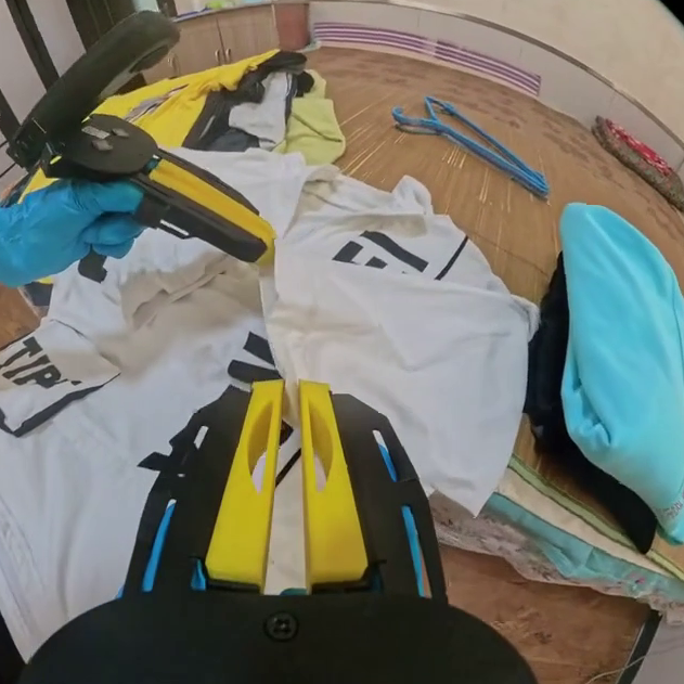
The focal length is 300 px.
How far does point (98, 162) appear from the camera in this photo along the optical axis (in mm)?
104

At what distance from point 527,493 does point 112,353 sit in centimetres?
42.1

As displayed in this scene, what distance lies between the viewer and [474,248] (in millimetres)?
342

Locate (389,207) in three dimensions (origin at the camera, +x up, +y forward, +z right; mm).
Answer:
(154, 338, 59)

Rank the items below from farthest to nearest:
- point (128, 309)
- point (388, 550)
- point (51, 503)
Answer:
point (128, 309)
point (51, 503)
point (388, 550)

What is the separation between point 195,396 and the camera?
22.7 centimetres

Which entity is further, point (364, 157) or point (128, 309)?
point (364, 157)

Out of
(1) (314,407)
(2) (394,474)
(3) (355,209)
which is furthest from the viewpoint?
(3) (355,209)

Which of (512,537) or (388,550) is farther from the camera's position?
(512,537)

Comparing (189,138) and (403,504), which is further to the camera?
(189,138)

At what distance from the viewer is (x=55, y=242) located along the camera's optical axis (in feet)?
0.390

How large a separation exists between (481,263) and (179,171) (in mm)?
313

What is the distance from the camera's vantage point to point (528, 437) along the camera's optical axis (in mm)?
254

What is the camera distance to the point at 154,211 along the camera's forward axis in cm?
13.2

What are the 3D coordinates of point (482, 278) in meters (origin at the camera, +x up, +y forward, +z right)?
(0.073, 0.325, 0.158)

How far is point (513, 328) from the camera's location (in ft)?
0.893

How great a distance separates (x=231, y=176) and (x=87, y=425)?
1.138 feet

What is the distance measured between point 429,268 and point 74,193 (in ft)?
1.049

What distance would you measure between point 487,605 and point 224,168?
3.487 feet

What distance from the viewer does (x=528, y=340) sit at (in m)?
0.279

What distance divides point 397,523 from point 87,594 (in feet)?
0.650

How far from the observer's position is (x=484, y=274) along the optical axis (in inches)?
12.88

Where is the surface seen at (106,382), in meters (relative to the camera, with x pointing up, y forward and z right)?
(-0.031, 0.223, -0.217)
